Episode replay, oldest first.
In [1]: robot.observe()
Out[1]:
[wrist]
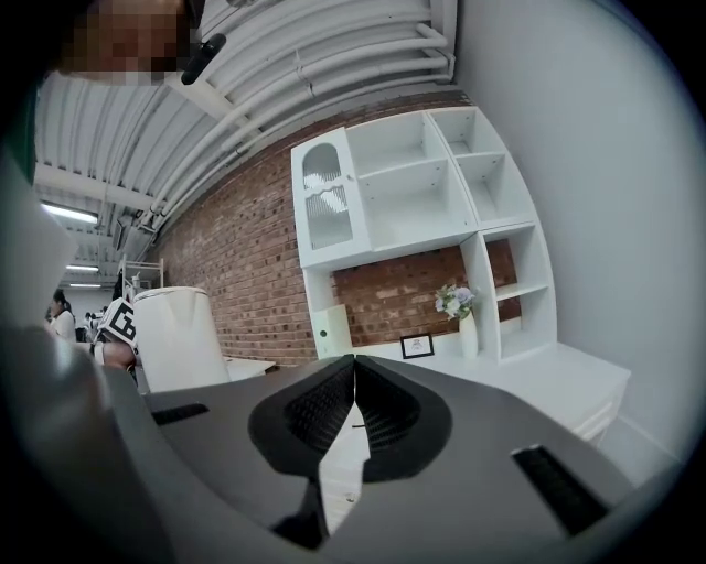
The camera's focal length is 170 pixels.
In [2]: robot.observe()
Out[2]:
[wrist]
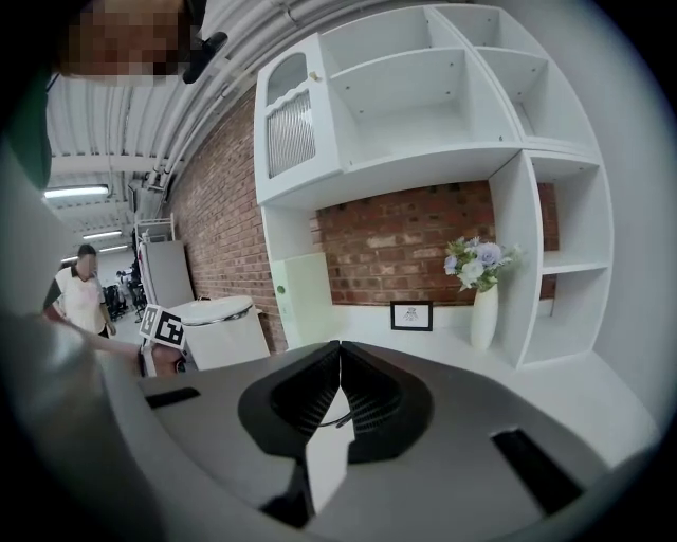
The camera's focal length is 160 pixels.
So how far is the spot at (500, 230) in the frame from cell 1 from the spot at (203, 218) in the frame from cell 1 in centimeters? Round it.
I get 255 centimeters.
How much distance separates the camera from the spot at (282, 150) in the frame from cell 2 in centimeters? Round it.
That's 40 centimeters.
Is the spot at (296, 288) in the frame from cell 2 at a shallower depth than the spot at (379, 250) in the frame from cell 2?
Yes
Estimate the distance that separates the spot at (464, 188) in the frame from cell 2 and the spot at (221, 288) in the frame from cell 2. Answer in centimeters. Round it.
About 197 centimeters apart.
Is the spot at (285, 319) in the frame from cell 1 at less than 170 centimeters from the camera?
Yes
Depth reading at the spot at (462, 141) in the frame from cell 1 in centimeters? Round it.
Roughly 76 centimeters from the viewpoint.
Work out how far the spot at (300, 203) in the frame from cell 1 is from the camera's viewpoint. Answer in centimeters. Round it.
71 centimeters.
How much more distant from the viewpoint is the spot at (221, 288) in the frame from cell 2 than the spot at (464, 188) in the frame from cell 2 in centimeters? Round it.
Around 92 centimeters deeper.
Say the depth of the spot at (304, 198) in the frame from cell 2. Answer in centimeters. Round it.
Looks like 50 centimeters.
